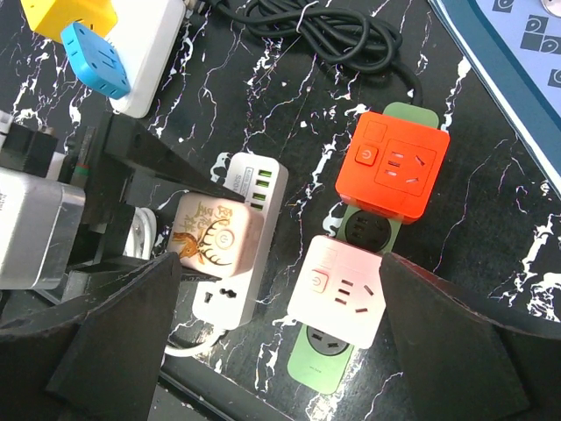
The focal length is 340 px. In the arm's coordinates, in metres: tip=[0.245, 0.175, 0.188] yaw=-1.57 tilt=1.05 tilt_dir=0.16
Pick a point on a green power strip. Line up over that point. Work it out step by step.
Green power strip: pixel (316, 370)
Where the gripper would land: (317, 262)
Gap right in the picture ~ -0.015 m
Gap up in the picture ~ -0.087 m
Picture right, in the arm's axes = (cos(yaw), sin(yaw)) = (cos(-1.57), sin(-1.57)) = (0.001, -1.000)
Picture up, in the arm's axes = (-sin(yaw), cos(yaw)) = (1.000, 0.001)
Move = gap right * picture right + gap up * picture up = -0.015 * (0.001, -1.000) + (-0.087) * (1.000, 0.001) = (-0.087, 0.015) m
Goal = tip + move = (0.245, 0.175) + (-0.087, 0.015) = (0.158, 0.190) m
Distance to move = sqrt((-0.087)**2 + 0.015**2) = 0.088 m
Lined up to begin with (within 0.02 m)? 0.088 >= 0.02, so no
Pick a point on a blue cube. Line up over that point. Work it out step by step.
Blue cube: pixel (96, 65)
Where the gripper would land: (317, 262)
Gap right in the picture ~ -0.202 m
Gap up in the picture ~ 0.182 m
Picture right, in the arm's axes = (cos(yaw), sin(yaw)) = (cos(-1.57), sin(-1.57)) = (0.001, -1.000)
Picture up, in the arm's axes = (-sin(yaw), cos(yaw)) = (1.000, 0.001)
Move = gap right * picture right + gap up * picture up = -0.202 * (0.001, -1.000) + 0.182 * (1.000, 0.001) = (0.182, 0.202) m
Goal = tip + move = (0.245, 0.175) + (0.182, 0.202) = (0.427, 0.377) m
Distance to move = sqrt(0.182**2 + 0.202**2) = 0.272 m
Lined up to begin with (within 0.02 m)? 0.272 >= 0.02, so no
